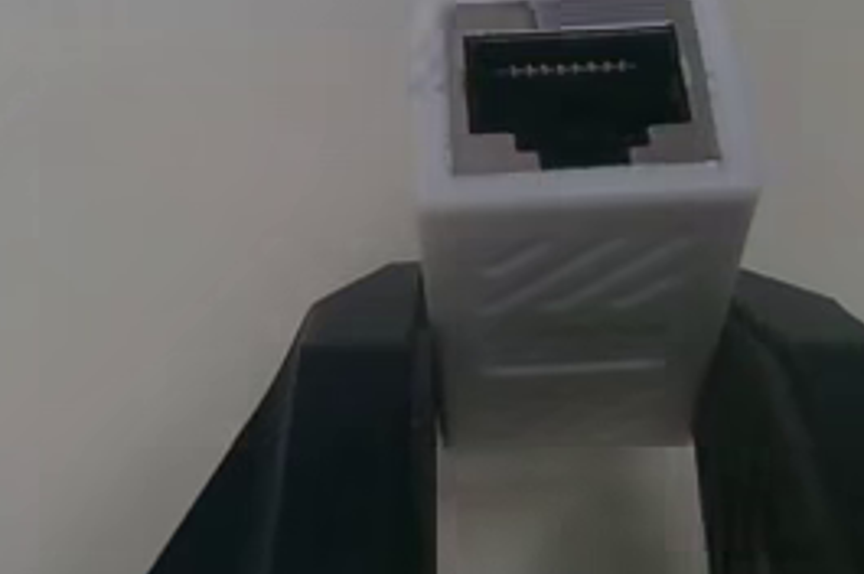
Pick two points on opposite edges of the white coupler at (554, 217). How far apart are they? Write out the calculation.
True size ~ 2.0 cm
Edges: (418, 220), (754, 213)
Apparent size = sqrt((754 - 418)**2 + (220 - 213)**2) = 336 px
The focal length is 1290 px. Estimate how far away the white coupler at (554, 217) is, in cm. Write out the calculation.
Distance = focal length * true size / apparent size = 1290 * 2.0 / 336 = 7.7 cm
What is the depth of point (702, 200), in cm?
7.8
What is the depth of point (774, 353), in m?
0.08
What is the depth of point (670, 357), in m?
0.09
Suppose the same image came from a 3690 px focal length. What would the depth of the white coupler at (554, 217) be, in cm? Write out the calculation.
Distance = focal length * true size / apparent size = 3690 * 2.0 / 336 = 22.0 cm
